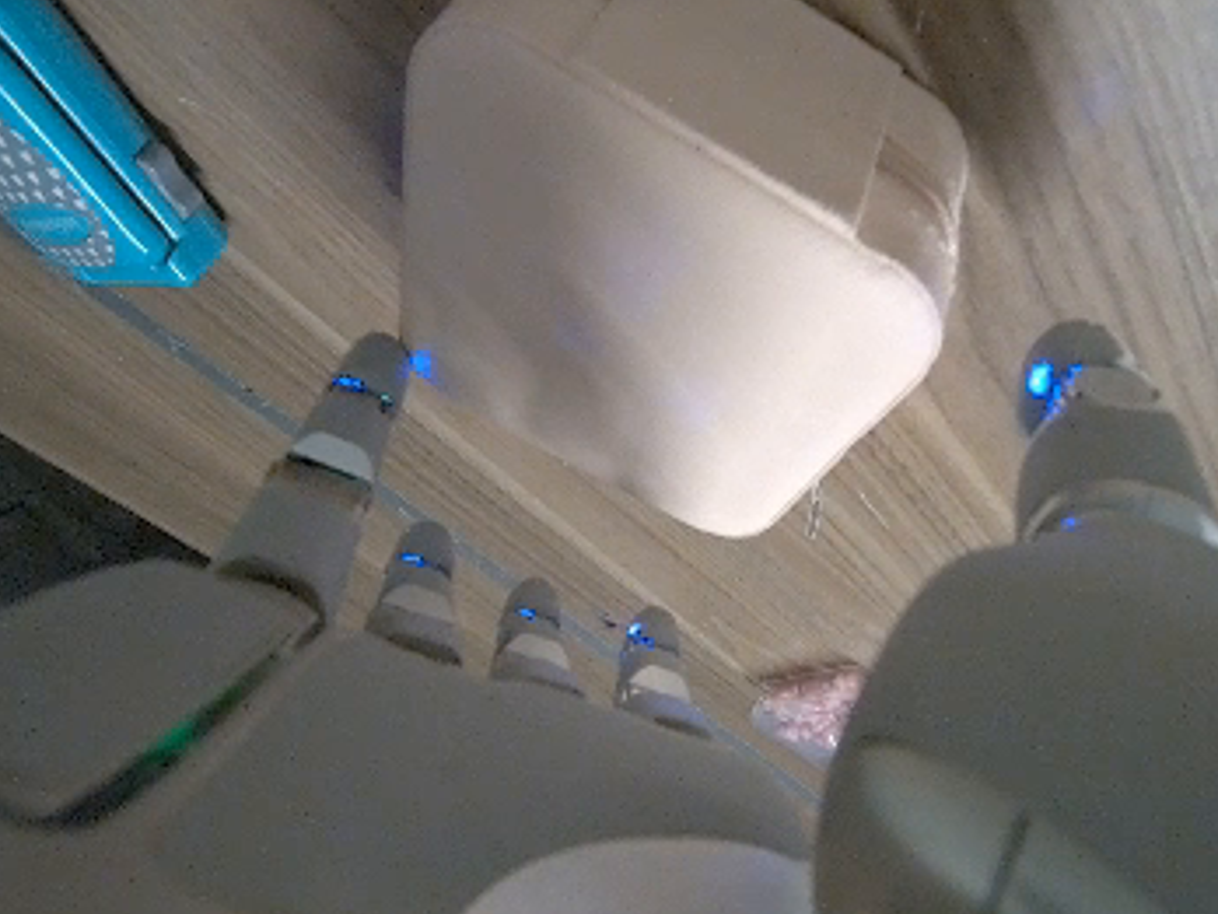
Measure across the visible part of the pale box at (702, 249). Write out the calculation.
Actual size ~ 9.5 cm
Opposite edges: (413, 49), (908, 391)
Size in pixels = sqrt((908 - 413)**2 + (391 - 49)**2) = 602 px
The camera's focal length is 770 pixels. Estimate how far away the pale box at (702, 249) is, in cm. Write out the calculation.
Depth = focal length * actual size / size in pixels = 770 * 9.5 / 602 = 12.2 cm
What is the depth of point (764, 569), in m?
0.306
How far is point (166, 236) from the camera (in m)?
0.223
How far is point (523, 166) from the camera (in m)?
0.126
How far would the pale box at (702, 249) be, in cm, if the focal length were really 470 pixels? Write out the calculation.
Depth = focal length * actual size / size in pixels = 470 * 9.5 / 602 = 7.4 cm
